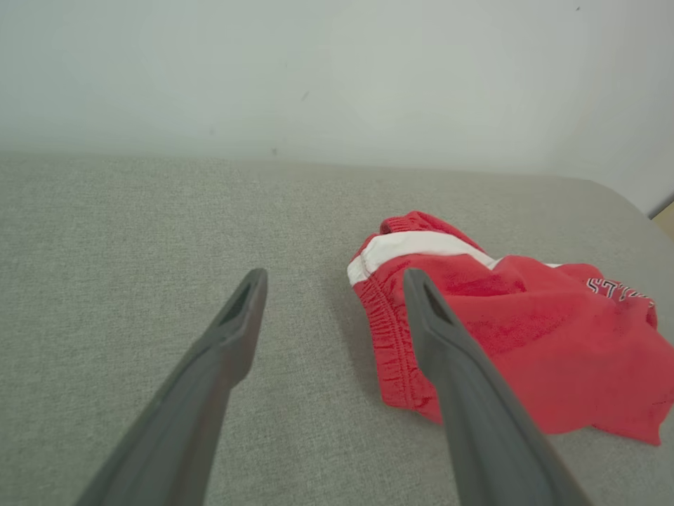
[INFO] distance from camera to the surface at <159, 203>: 10.2 inches
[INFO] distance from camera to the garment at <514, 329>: 7.3 inches
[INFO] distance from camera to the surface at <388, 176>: 15.3 inches
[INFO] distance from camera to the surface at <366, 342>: 8.8 inches
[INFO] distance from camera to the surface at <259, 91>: 17.1 inches
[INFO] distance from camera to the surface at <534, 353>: 7.1 inches
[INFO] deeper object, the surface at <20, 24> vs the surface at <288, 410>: the surface at <20, 24>
